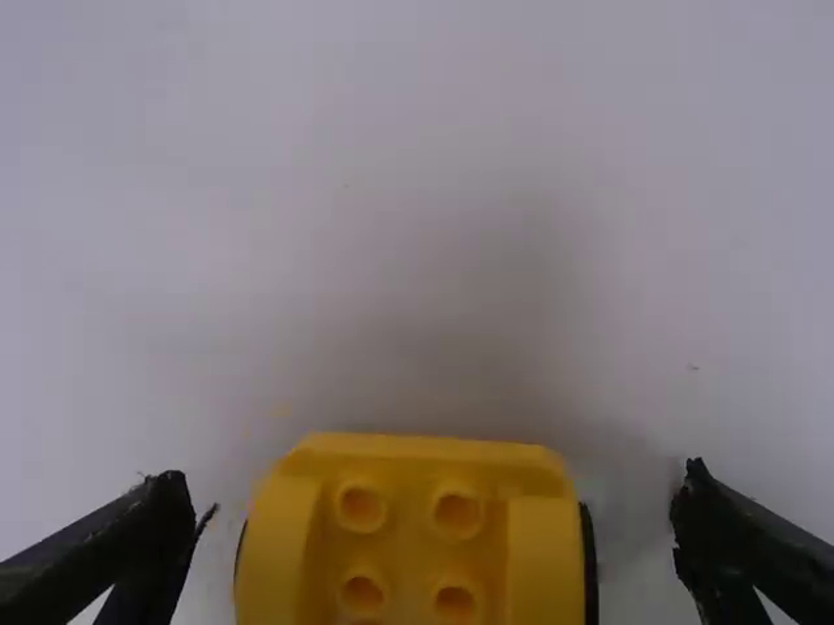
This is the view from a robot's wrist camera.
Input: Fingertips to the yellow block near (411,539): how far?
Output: 10 millimetres
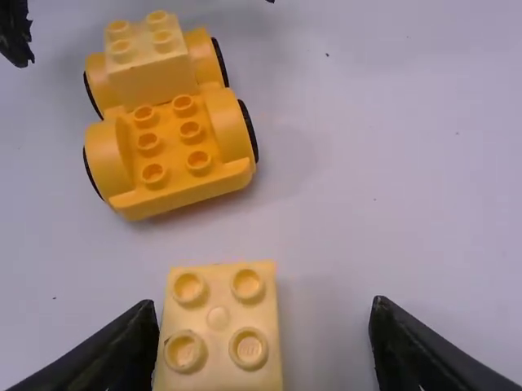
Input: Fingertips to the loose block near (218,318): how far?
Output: 17 millimetres
